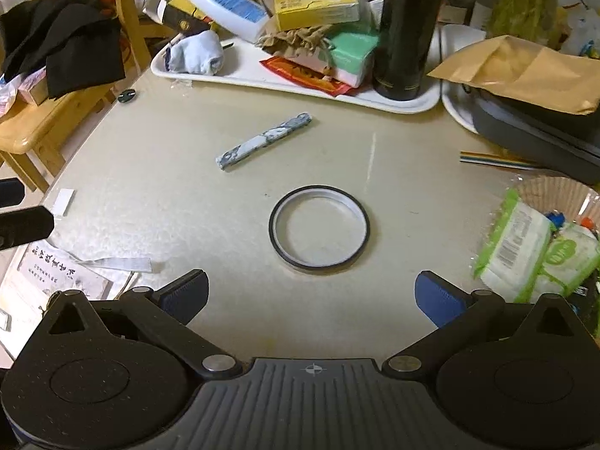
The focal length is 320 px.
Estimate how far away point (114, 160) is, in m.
0.337
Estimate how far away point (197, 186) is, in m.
0.313
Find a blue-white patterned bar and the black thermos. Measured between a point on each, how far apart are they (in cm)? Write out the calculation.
Blue-white patterned bar: at (264, 140), depth ≈ 33.1 cm
Black thermos: at (409, 4), depth ≈ 27.1 cm
Difference across the image ≈ 20.3 cm
Depth difference = 33.1 − 27.1 = 6.0 cm
Straight-line distance = √(difference across the image² + depth difference²) = √(20.3² + 6.0²) = 21.2 cm
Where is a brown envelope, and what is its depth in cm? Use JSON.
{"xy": [528, 72], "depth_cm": 24.9}
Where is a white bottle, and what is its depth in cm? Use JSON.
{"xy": [221, 6], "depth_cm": 39.9}
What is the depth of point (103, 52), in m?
0.509
